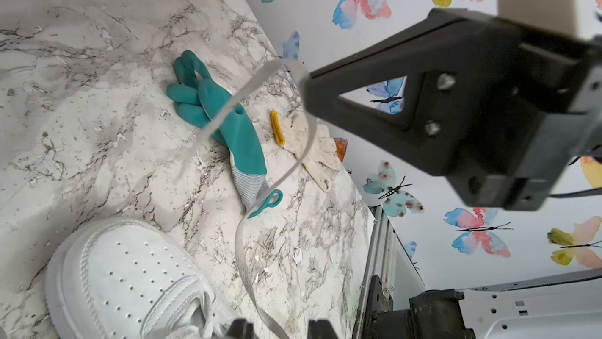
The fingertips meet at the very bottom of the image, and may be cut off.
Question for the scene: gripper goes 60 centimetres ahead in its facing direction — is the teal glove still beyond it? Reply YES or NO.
NO
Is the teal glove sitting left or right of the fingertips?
left
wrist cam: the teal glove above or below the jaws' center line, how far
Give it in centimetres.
up 1.0 centimetres
